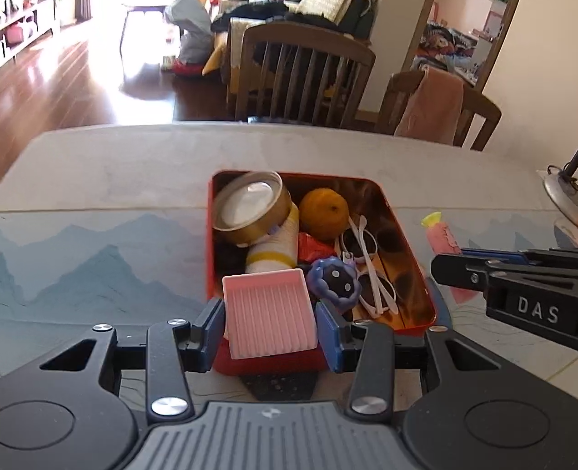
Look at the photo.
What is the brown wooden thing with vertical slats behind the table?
A chair back
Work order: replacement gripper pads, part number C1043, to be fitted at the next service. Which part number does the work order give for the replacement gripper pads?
C1043
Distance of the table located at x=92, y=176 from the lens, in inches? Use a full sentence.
Looking through the camera, the table located at x=92, y=176 is about 14.3 inches away.
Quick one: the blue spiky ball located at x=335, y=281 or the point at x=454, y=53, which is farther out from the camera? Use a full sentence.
Of the two, the point at x=454, y=53 and the blue spiky ball located at x=335, y=281, the farther is the point at x=454, y=53.
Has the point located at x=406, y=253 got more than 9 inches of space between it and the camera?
yes
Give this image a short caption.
Gripper over a tabletop container
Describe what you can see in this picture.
Black gripper fingers are around a pink block-like object in front of an open red container of mixed items on a table, with wooden chairs behind it.
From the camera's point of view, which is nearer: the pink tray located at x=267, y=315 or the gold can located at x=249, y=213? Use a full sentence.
Comparing the pink tray located at x=267, y=315 and the gold can located at x=249, y=213, the smaller distance from the camera belongs to the pink tray.
